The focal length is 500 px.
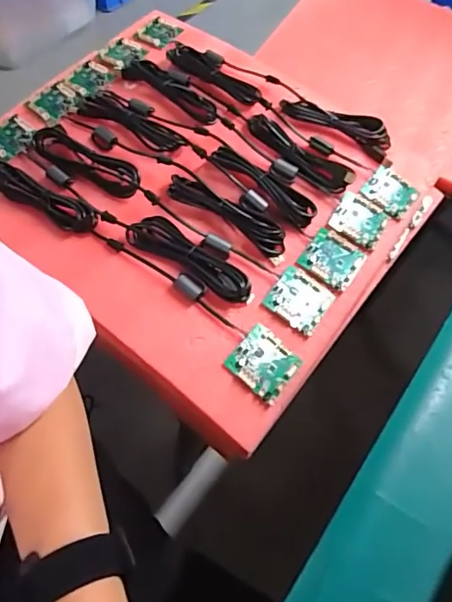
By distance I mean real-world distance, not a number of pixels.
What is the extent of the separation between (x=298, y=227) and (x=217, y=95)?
22.4 centimetres

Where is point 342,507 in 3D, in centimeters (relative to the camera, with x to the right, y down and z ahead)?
(6.4, 11.1, 30.6)

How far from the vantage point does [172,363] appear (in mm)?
497

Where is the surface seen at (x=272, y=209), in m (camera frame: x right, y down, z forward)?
(0.053, -0.111, 0.578)

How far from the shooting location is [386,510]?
304 millimetres

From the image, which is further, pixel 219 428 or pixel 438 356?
pixel 219 428

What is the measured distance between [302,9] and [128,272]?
726mm

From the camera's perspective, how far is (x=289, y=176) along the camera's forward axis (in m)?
0.595

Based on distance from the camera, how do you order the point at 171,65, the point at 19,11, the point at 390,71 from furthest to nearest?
1. the point at 19,11
2. the point at 390,71
3. the point at 171,65

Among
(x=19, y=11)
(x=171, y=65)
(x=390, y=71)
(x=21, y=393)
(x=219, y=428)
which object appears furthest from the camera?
(x=19, y=11)

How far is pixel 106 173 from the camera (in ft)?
1.861

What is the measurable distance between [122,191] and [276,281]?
0.672 ft

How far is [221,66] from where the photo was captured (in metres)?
0.661

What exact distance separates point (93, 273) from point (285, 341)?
212mm

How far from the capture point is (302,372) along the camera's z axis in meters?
0.531

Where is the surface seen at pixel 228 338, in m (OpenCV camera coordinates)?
(0.001, 0.033, 0.514)

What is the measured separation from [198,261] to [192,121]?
0.210 m

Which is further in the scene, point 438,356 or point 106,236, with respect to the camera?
point 106,236

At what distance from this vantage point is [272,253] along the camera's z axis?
1.811ft

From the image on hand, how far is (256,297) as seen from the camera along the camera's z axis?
0.537m

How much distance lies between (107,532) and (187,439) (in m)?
0.753

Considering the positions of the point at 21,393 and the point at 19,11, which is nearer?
the point at 21,393

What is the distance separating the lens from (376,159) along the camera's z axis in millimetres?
630
